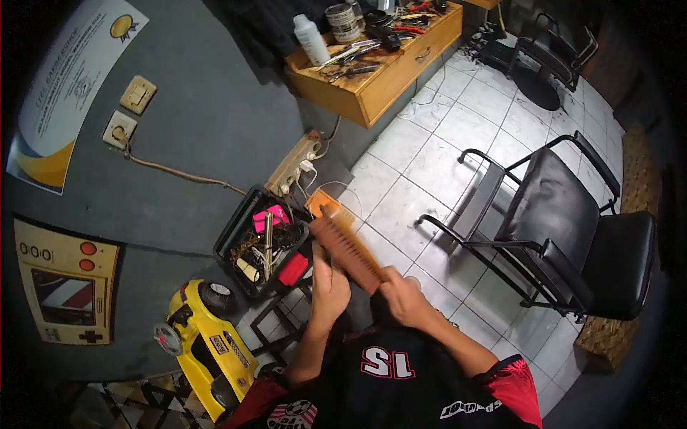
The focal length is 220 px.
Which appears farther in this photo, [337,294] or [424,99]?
[424,99]

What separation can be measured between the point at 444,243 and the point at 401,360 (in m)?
1.04

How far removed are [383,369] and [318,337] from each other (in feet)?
0.36

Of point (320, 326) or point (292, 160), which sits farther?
point (292, 160)

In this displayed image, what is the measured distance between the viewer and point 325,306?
28.7 centimetres

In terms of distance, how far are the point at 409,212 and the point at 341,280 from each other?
1101 mm

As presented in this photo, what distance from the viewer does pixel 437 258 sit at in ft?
3.87

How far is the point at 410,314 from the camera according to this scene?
311mm

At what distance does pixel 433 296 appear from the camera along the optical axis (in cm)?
113.6

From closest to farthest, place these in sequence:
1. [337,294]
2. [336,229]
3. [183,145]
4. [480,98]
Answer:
[336,229] < [337,294] < [183,145] < [480,98]

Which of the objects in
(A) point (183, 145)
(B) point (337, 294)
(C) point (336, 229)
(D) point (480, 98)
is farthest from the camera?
(D) point (480, 98)

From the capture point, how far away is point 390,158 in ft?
4.62

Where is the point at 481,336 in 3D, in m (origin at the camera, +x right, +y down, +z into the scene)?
(0.854, 0.703, 0.977)

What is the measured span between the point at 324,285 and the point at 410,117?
150.4 centimetres

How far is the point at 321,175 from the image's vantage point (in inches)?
45.90

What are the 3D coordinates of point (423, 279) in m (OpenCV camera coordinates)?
(0.486, 0.343, 1.171)

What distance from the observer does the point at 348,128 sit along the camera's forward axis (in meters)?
1.29

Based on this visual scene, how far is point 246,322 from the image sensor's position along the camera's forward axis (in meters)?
1.48

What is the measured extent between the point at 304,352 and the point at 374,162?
51.89 inches

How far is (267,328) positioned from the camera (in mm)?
1414

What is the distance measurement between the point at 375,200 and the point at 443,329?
3.620 feet

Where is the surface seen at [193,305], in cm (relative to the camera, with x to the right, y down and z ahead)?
(-57.8, 33.8, 68.4)
